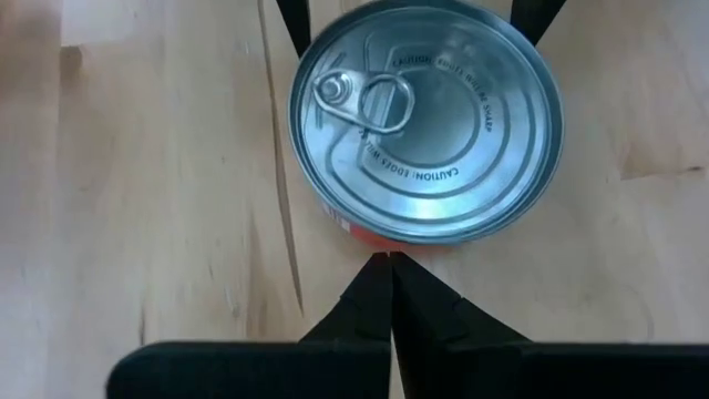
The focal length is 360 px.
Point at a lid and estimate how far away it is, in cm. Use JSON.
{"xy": [427, 125], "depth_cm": 11.5}
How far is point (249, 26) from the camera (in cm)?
15.5
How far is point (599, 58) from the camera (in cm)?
15.4
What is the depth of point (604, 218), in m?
0.136
